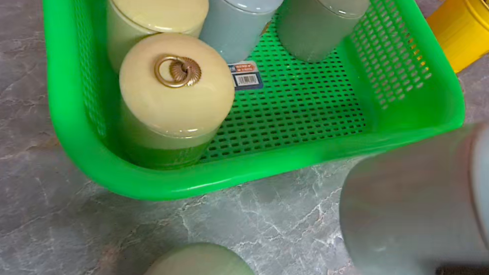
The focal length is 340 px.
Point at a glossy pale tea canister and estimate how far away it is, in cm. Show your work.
Location: (157, 1)
Endpoints: (107, 11), (206, 11)
Apparent span = 206 - 107 = 99 px
Actual span ≈ 7.5 cm
Depth = focal length · actual span / apparent span = 340 · 7.5 / 99 = 25.8 cm
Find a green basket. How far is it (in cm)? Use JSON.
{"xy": [379, 97], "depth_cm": 41.8}
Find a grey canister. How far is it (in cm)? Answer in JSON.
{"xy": [326, 5], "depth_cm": 34.6}
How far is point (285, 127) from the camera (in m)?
0.363
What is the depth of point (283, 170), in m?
0.230
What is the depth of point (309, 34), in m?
0.381
